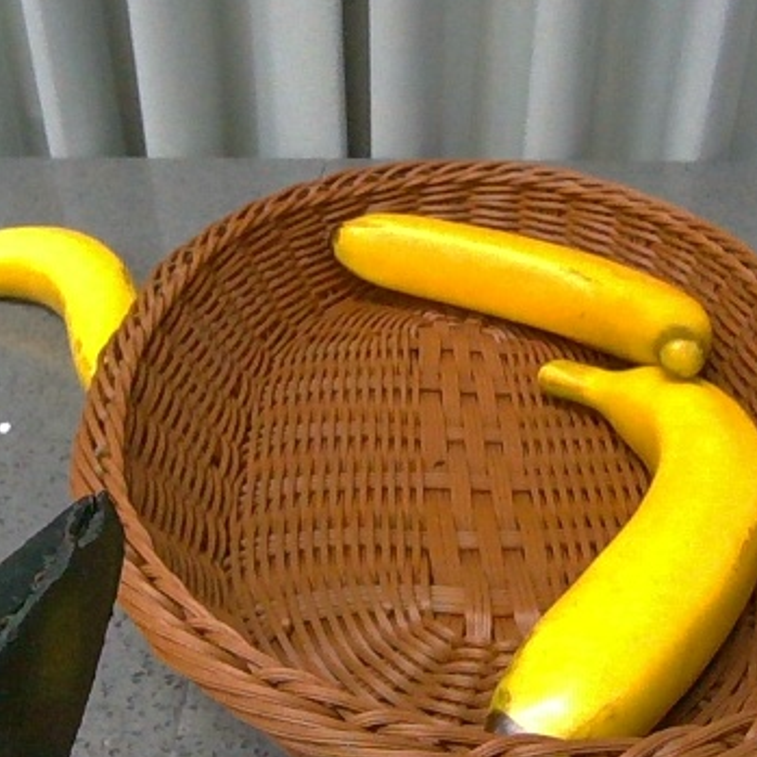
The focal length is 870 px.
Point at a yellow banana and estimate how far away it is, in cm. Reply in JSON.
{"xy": [573, 293], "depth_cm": 36.8}
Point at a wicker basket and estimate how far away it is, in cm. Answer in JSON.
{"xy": [352, 489], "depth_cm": 31.2}
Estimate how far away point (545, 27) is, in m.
0.597
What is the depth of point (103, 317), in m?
0.378
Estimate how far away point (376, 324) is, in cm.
40.9
